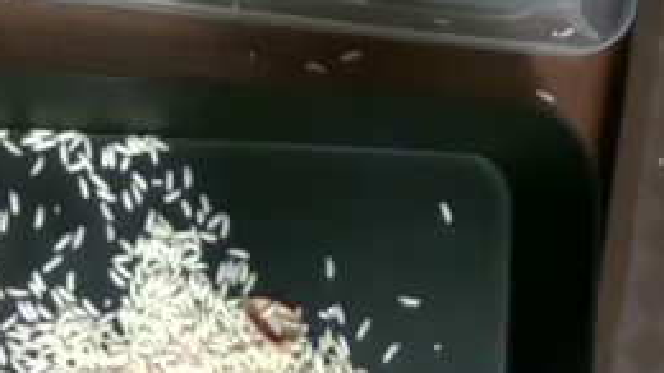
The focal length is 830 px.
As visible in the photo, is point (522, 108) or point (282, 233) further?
point (282, 233)

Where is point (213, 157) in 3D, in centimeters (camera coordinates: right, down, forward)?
(-3.5, -0.8, 24.7)

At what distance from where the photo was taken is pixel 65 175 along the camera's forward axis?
24.1 cm

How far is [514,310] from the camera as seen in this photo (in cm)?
25.2

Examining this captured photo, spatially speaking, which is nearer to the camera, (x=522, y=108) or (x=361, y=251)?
(x=522, y=108)

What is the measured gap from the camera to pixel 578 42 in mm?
259

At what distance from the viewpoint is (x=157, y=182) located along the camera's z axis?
244mm

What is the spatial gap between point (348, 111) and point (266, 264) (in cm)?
5.1

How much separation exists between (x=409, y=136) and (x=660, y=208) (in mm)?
84

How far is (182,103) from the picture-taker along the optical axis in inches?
9.23

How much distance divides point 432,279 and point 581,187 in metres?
0.05

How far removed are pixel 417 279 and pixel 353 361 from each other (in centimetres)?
3.1

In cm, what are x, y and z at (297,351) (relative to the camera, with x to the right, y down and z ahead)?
(-1.0, 4.9, 24.4)

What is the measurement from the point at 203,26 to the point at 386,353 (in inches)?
4.39

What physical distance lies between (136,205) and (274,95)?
0.05 metres

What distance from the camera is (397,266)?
250mm

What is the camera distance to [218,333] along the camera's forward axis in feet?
0.79

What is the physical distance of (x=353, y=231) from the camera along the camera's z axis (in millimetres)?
250

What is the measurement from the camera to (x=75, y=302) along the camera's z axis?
0.780ft

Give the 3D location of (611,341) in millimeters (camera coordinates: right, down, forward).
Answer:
(86, 48, 255)
